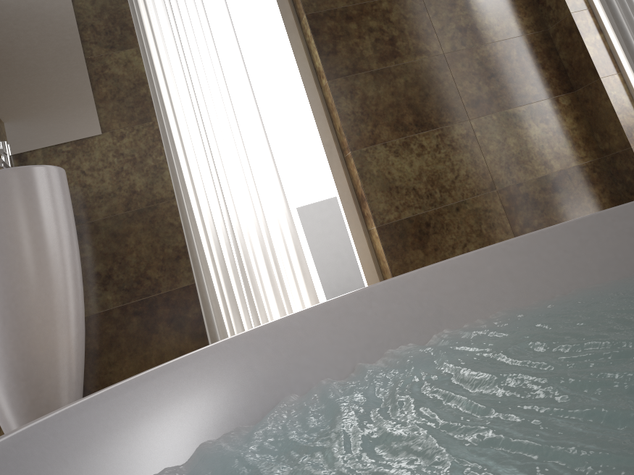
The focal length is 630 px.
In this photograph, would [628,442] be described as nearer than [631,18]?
Yes

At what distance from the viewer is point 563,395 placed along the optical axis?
73cm

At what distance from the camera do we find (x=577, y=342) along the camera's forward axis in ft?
3.06

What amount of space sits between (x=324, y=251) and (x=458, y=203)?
2.58m

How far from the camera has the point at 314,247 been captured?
17.9 feet

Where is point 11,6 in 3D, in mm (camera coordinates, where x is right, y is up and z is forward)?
(-1356, 1001, 2585)

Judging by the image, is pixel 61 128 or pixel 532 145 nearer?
pixel 61 128

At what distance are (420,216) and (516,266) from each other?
149cm

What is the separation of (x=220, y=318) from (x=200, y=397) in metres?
1.54

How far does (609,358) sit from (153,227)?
2.10m

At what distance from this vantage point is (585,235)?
145 cm

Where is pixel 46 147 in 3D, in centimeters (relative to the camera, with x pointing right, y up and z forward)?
(-114, 37, 257)

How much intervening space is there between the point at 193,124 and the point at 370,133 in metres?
0.83

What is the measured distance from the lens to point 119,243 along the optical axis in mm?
2611

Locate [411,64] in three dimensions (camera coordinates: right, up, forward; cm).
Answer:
(47, 84, 300)

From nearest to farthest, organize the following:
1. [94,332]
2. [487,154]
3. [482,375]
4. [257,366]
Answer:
1. [482,375]
2. [257,366]
3. [94,332]
4. [487,154]

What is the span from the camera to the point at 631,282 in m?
1.29

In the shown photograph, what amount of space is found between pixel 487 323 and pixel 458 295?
0.36 ft

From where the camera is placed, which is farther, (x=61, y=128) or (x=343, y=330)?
(x=61, y=128)

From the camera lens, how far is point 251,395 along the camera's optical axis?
3.75 feet

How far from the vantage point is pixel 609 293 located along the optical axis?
48.6 inches

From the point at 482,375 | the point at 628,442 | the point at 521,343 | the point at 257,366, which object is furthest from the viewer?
the point at 257,366

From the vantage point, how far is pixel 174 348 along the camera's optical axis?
2.63 meters
